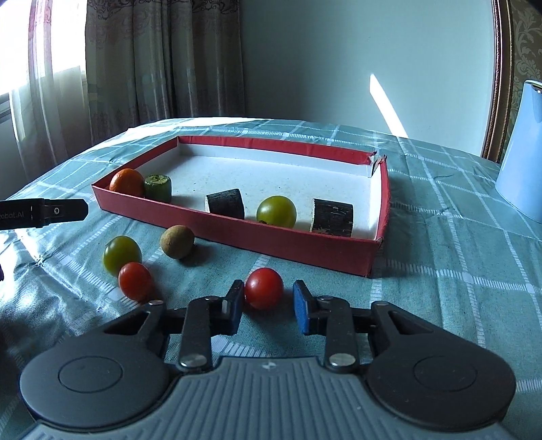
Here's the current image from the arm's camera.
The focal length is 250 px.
brown round fruit visible = Yes
pixel of the red box = (237, 234)
depth order the surface at (286, 63) vs the green tomato at (122, 254) - farther = The surface at (286, 63)
nearest to cam (the surface at (383, 21)|the surface at (287, 297)) = The surface at (287, 297)
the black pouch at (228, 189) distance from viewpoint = Not in this picture
depth reading for the surface at (75, 289) = 160 mm
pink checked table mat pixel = Not in this picture
